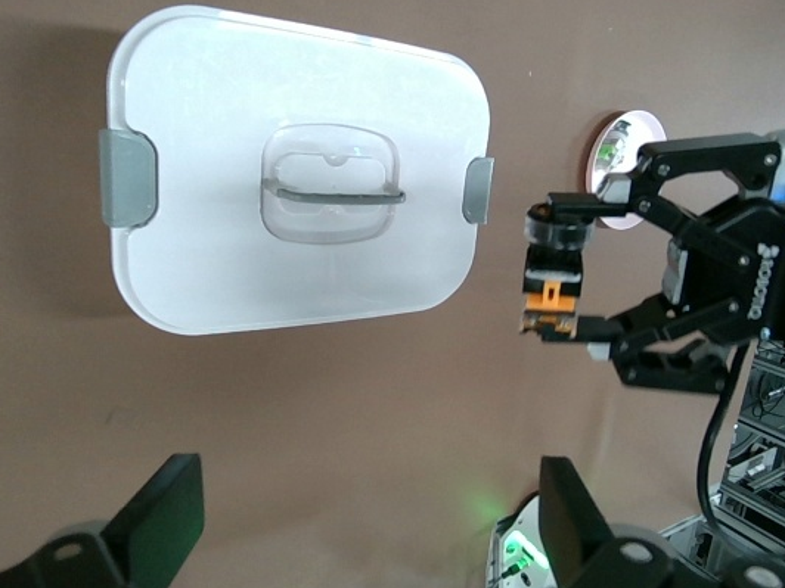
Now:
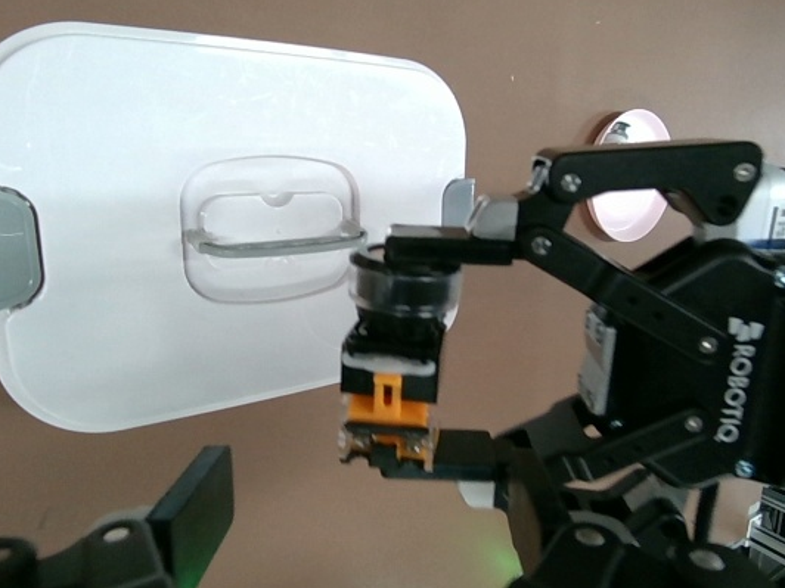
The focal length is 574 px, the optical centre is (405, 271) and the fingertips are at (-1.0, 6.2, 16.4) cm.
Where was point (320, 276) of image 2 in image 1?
[364, 226]
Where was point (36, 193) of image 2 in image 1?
[159, 138]
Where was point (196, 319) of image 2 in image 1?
[266, 251]
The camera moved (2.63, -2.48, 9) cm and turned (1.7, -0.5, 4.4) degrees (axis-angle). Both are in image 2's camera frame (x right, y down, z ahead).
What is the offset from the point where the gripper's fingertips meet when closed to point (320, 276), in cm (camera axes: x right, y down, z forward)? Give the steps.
In image 1: (364, 226)
Lens distortion: small
Without the rotation = (364, 226) rotated by (-1.7, 0.5, -4.4) degrees = (366, 246)
Shift in x = 366 − 320 = 46 px
Pixels from centre = 366 − 405 = -39 px
Depth = (focal length × move right − pixels from centre × move ahead) ÷ shift = (574 × 2.63 − (-39) × 9) ÷ 46 = (1509.62 − (-351)) ÷ 46 = 1860.62 ÷ 46 = 40.4 cm
Right of the camera = (x − centre x) × depth ÷ focal length = (320 − 405) × 40.4 ÷ 574 = -6.0 cm
Down from the camera = (y − centre y) × depth ÷ focal length = (276 − 271) × 40.4 ÷ 574 = 0.4 cm
Offset = (right, down, depth) − fingertips = (-6.0, 0.4, 40.4) − (-1.0, 6.2, 16.4) = (-5.0, -5.8, 24.0) cm
Is that point where the fingertips would close? no
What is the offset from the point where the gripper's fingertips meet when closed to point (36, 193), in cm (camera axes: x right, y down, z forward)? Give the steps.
In image 1: (159, 138)
Lens distortion: small
Without the rotation = (159, 138) rotated by (-1.7, 0.5, -4.4) degrees = (158, 175)
Shift in x = 158 − 36 = 122 px
Pixels from centre = 158 − 405 = -247 px
Depth = (focal length × move right − pixels from centre × move ahead) ÷ shift = (574 × 2.63 − (-247) × 9) ÷ 122 = (1509.62 − (-2223)) ÷ 122 = 3732.62 ÷ 122 = 30.6 cm
Right of the camera ≈ -20.0 cm
Down from the camera ≈ -4.2 cm
Offset = (right, down, depth) − fingertips = (-20.0, -4.2, 30.6) − (-1.0, 6.2, 16.4) = (-19.0, -10.4, 14.2) cm
Is that point where the fingertips would close? no
